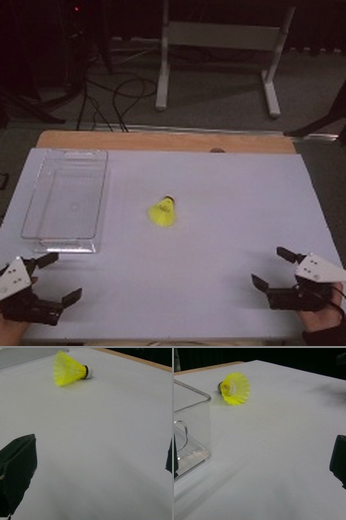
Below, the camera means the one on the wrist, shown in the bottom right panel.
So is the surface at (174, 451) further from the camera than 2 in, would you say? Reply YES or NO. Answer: YES
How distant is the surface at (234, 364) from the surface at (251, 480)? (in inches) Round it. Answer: 20 in
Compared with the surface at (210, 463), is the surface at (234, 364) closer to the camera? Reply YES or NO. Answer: NO
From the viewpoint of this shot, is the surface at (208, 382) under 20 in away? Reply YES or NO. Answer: YES
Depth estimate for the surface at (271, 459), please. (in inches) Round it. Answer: 8 in
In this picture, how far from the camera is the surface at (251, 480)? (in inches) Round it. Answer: 7 in
